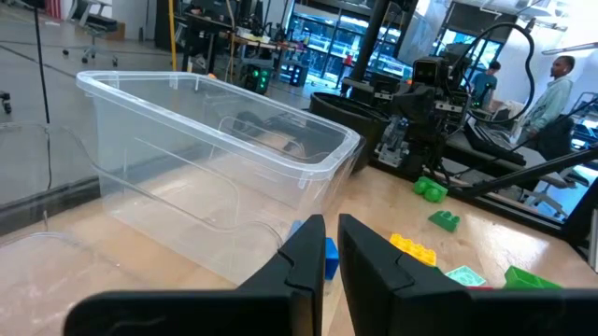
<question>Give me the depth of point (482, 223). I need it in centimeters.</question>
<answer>58.5 centimeters.</answer>
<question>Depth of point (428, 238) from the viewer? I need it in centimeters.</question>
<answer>About 47.3 centimeters from the camera.</answer>
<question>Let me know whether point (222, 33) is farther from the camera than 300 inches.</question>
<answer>no</answer>
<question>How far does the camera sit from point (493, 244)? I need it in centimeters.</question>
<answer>About 51.9 centimeters.</answer>
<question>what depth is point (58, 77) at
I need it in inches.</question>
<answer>About 112.5 inches from the camera.</answer>
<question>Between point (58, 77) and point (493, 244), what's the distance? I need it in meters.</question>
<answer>Best guess: 3.679 meters.</answer>
